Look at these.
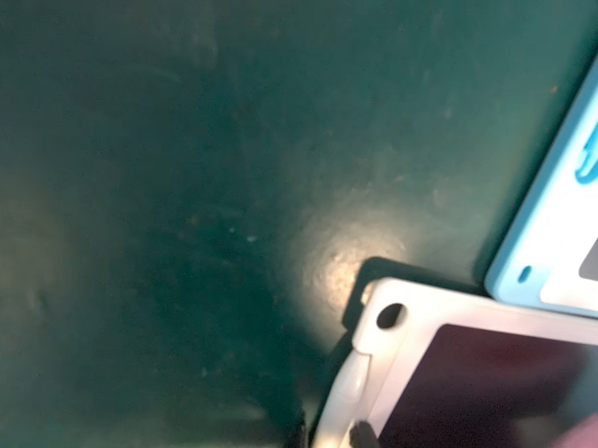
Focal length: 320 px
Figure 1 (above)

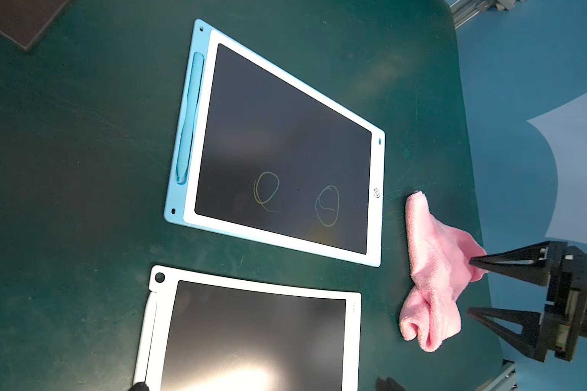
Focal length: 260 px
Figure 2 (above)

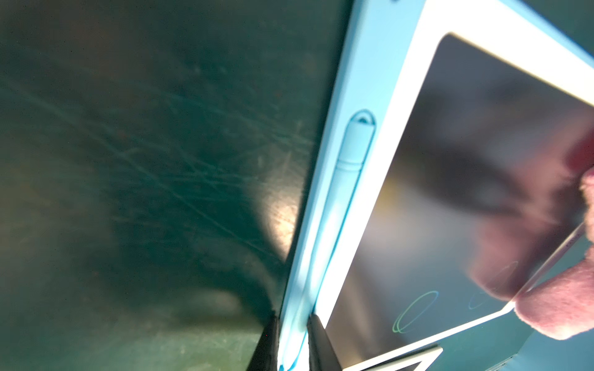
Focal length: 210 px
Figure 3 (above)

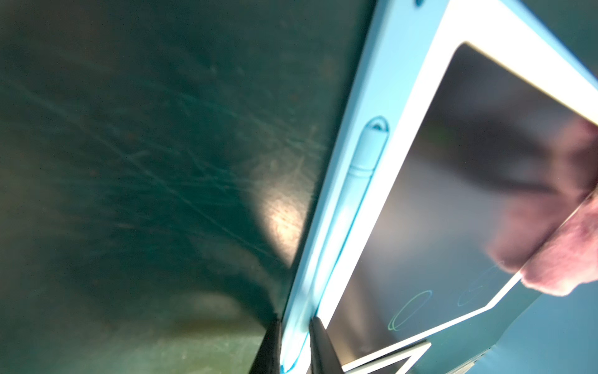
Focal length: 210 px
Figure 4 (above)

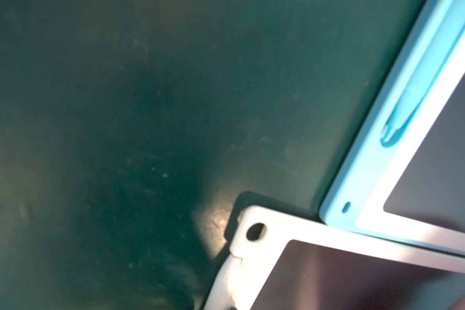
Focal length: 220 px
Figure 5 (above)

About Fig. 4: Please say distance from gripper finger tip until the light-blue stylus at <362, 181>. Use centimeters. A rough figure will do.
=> 6 centimeters in a straight line.
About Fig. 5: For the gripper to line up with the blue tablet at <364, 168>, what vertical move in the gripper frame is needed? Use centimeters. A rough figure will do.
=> 6 centimeters up in the tool frame.
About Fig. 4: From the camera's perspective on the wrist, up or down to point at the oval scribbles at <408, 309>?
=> Shift down.
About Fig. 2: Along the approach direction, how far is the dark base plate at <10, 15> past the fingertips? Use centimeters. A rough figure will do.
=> Approx. 16 centimeters.
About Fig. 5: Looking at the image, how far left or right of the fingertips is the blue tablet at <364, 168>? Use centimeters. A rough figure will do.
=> It's 5 centimeters right.
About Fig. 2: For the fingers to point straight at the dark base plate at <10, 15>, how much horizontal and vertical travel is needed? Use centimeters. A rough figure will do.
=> 18 centimeters left and 13 centimeters up, then it's aligned.
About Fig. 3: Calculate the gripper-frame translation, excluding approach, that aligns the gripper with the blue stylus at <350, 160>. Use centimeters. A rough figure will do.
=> It needs 2 centimeters right and 7 centimeters up.
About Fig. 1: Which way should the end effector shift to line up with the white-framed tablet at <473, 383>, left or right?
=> For the white-framed tablet at <473, 383>, it's right.
